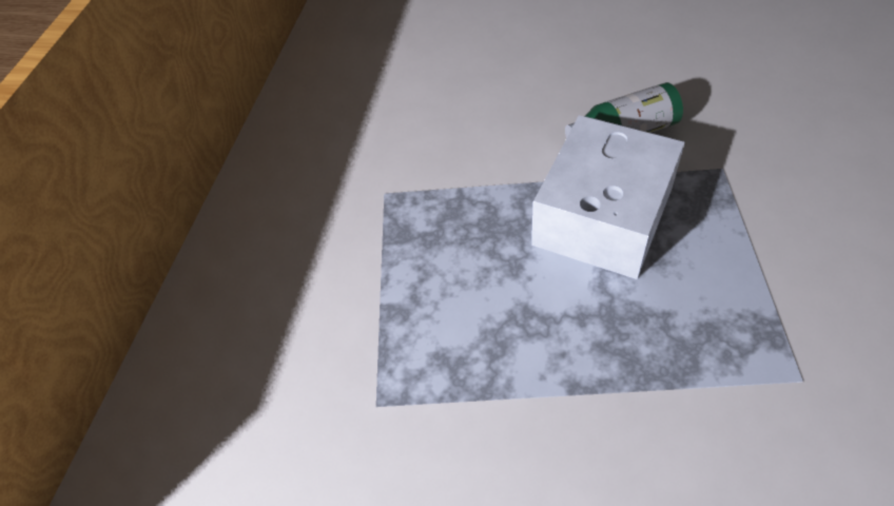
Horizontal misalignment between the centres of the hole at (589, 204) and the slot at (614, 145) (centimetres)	9.6
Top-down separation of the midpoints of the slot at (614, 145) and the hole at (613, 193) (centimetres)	7.5
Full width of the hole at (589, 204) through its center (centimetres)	2.2
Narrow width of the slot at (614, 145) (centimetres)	2.3
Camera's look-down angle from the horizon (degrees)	53
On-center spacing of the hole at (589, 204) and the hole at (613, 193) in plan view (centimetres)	3.0
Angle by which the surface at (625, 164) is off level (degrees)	0
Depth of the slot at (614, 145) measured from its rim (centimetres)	0.4
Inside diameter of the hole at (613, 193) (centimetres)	2.2
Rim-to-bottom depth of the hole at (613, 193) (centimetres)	0.6
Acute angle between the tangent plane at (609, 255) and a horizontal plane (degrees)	90
